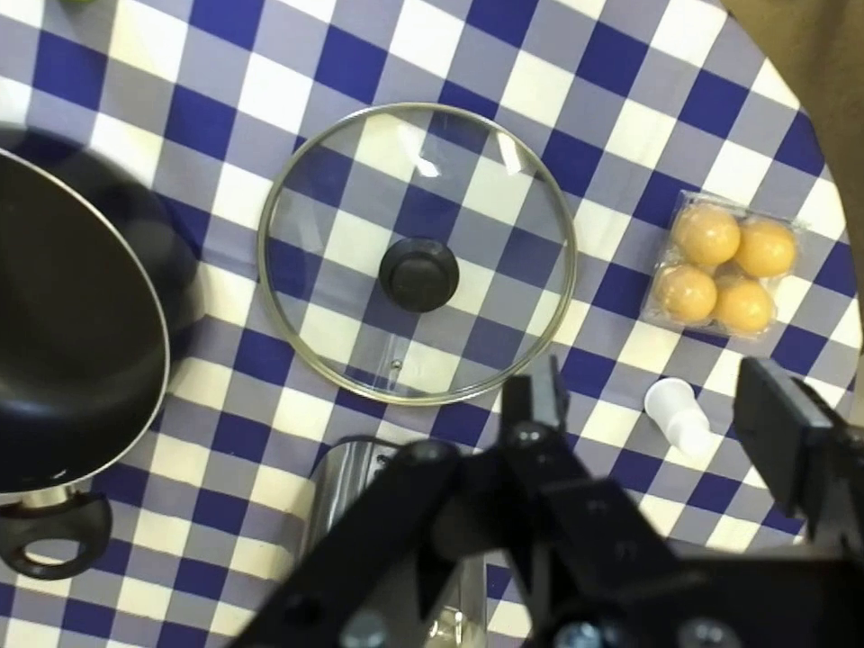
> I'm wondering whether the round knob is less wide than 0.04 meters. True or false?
False
